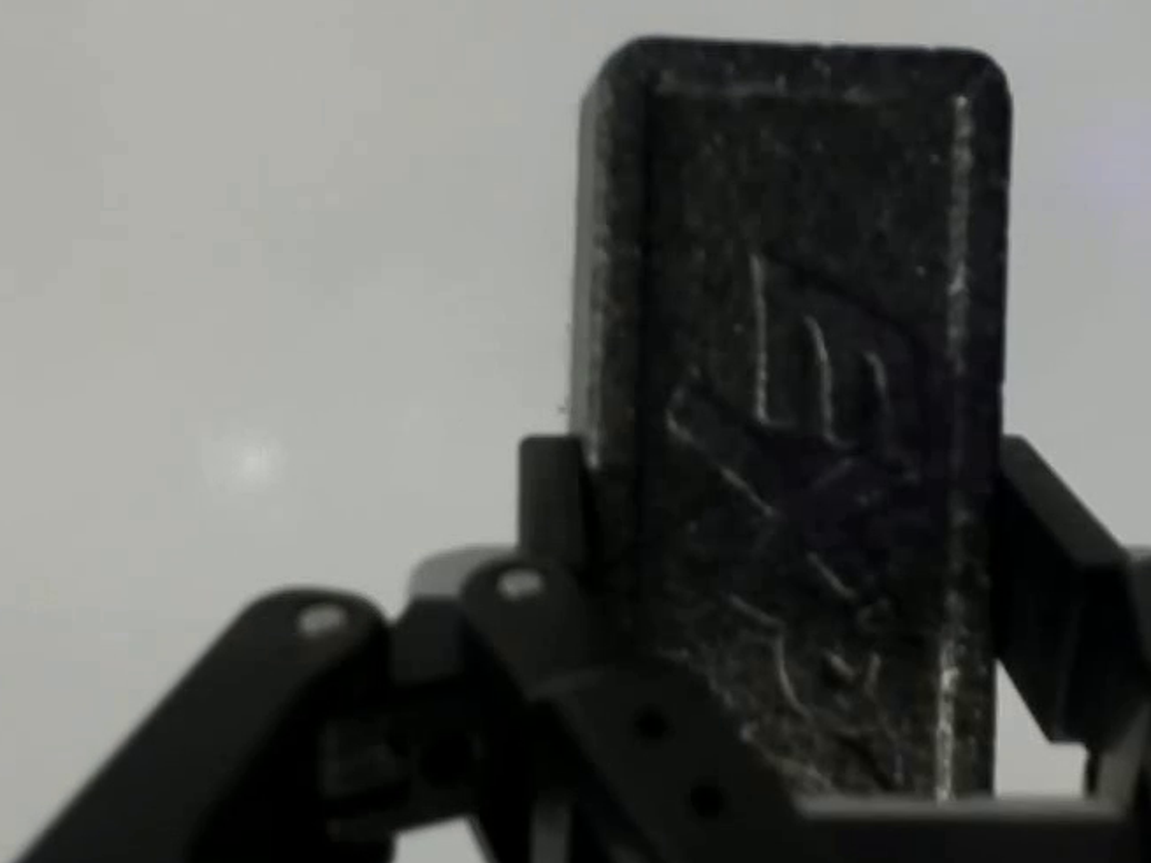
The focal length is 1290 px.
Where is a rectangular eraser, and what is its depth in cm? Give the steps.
Pixel: (805, 392)
Opposite edges: (571, 412), (1000, 424)
Apparent size = √((1000 − 571)² + (424 − 412)²) = 429 px
True size ≈ 5.0 cm
Depth = focal length × true size ÷ apparent size = 1290 × 5.0 ÷ 429 = 15.0 cm
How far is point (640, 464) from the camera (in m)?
0.15
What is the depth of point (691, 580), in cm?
14.9
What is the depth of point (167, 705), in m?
0.10
